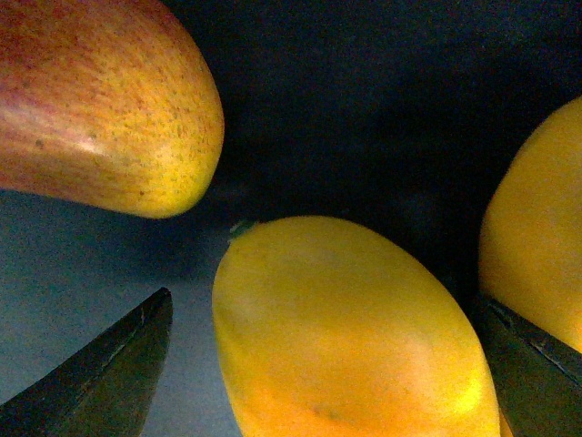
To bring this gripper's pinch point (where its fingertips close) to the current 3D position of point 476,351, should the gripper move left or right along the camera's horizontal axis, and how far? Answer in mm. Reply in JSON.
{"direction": "right", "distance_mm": 30}

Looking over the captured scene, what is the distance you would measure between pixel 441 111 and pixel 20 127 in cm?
11.3

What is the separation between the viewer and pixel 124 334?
0.078 meters

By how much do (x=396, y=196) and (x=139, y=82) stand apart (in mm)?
84

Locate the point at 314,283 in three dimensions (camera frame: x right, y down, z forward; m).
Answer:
(0.005, 0.012, 0.075)

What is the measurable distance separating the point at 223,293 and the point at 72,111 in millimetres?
48

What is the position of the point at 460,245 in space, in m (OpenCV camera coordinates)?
(0.057, 0.008, 0.121)

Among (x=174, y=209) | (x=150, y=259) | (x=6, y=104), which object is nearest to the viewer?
(x=6, y=104)

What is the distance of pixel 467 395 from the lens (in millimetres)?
69

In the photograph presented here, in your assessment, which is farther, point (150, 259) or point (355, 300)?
point (150, 259)

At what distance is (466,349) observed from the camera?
7.2 cm

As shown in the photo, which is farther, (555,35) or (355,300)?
(555,35)

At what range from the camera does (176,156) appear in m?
0.080

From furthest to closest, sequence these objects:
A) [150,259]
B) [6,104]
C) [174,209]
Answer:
[150,259], [174,209], [6,104]

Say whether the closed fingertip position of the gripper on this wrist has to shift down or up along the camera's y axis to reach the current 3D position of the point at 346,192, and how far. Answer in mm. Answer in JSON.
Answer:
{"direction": "up", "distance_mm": 33}

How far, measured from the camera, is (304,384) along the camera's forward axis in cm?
6.9

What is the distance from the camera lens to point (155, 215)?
0.089m

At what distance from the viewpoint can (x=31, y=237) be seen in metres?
0.124

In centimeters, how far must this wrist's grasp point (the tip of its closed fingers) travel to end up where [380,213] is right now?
4.0

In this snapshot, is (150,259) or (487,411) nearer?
(487,411)

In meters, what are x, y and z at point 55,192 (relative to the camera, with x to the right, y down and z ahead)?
(-0.052, -0.007, 0.079)

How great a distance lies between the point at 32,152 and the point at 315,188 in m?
0.078

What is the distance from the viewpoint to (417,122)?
0.118 m

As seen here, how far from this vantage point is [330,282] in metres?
0.075

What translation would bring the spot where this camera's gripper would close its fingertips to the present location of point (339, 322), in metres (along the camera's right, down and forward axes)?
(0.002, -0.003, -0.030)

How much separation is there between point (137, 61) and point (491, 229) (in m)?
0.093

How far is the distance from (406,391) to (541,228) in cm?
4.8
